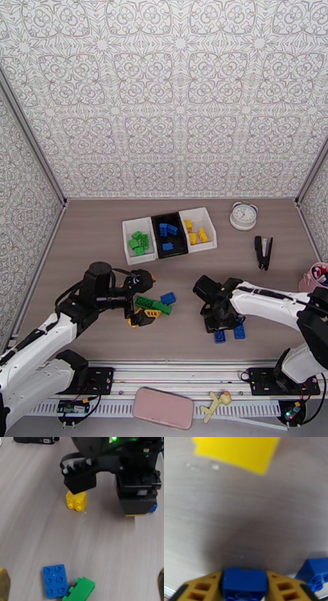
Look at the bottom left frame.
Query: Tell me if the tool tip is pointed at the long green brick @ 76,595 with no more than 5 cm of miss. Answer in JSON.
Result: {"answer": false}
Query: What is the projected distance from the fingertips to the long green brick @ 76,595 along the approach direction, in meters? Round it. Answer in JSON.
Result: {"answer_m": 0.05}
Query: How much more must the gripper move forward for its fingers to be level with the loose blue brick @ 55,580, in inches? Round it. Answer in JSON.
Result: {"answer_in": 3}
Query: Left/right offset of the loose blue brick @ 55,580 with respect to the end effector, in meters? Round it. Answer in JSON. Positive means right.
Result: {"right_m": -0.04}
